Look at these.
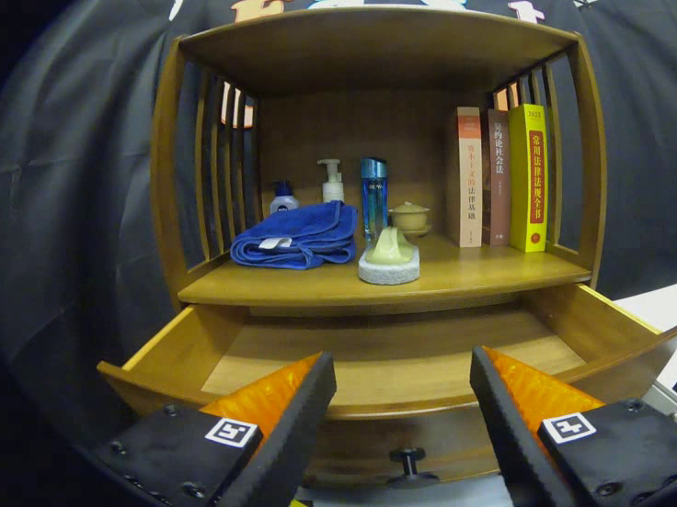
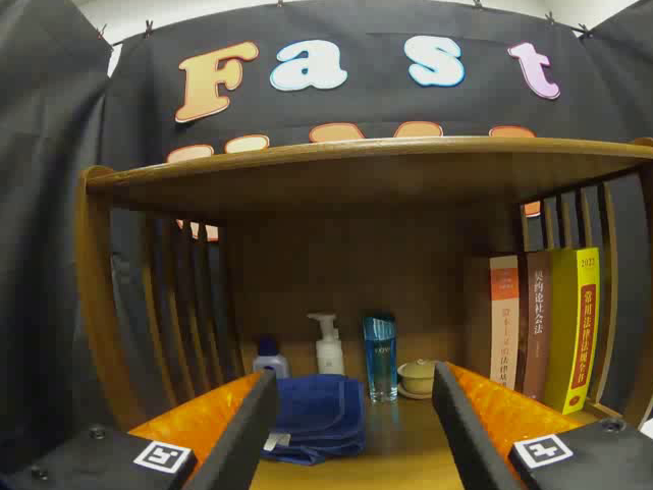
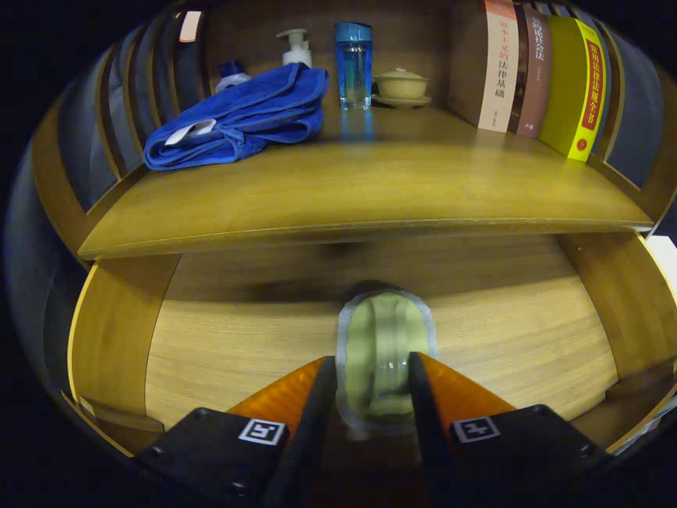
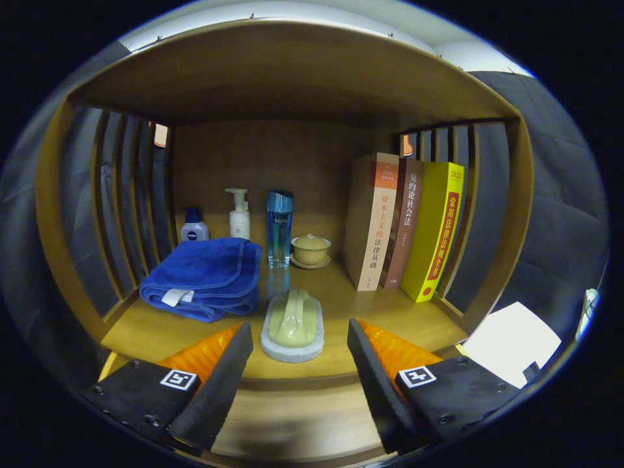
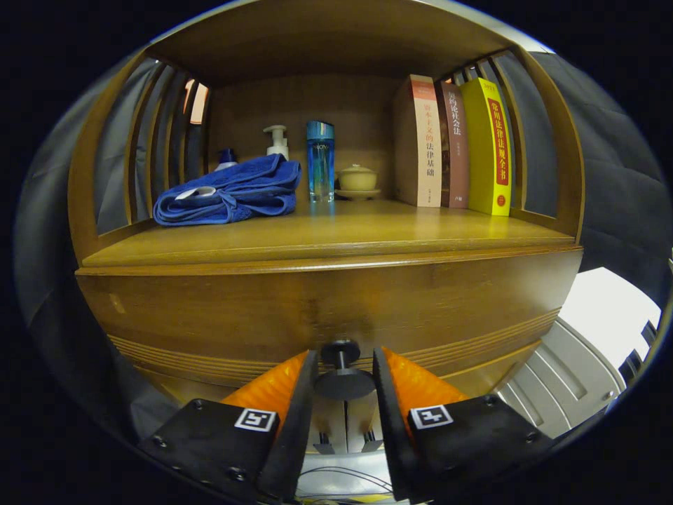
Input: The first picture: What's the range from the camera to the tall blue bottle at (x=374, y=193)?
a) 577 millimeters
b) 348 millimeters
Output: a
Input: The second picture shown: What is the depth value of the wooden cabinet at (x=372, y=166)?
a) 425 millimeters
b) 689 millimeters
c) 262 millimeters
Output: c
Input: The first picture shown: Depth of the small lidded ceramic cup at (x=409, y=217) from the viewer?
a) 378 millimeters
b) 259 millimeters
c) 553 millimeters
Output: c
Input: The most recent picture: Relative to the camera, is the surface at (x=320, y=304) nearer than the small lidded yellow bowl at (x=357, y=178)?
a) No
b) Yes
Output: b
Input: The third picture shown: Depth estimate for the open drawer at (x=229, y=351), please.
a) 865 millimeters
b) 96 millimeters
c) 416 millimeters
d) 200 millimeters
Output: d
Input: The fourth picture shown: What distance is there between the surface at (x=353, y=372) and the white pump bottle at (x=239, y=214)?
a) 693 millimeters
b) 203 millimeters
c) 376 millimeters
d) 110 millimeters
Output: c
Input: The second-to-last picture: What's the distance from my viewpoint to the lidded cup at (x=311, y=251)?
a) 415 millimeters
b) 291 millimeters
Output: a
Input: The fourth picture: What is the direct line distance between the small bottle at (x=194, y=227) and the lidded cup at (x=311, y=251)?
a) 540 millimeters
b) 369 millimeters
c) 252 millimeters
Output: c
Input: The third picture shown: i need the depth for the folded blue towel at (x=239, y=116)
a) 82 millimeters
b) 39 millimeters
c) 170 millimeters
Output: c
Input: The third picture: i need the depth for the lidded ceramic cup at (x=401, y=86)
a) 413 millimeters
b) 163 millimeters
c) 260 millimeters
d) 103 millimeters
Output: c
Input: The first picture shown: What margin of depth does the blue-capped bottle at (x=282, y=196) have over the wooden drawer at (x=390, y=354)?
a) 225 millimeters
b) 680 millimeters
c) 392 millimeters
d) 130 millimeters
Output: a
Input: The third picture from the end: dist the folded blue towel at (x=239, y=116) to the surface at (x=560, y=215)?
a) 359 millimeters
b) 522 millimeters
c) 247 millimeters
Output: c
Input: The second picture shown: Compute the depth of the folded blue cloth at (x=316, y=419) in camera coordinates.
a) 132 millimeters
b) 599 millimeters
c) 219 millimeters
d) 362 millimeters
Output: d
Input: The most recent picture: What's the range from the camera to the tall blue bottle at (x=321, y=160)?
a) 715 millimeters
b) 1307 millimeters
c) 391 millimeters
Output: c
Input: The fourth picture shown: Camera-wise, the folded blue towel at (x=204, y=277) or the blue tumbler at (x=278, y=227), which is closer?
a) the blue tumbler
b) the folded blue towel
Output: b
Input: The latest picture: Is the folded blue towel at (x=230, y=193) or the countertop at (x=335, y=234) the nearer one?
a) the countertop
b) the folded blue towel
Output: a
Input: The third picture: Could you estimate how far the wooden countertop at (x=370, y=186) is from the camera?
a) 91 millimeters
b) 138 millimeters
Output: b
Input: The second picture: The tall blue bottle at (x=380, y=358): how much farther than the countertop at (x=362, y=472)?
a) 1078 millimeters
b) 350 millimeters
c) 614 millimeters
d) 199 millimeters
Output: d
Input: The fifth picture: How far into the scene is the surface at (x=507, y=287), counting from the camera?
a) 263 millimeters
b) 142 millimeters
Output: b
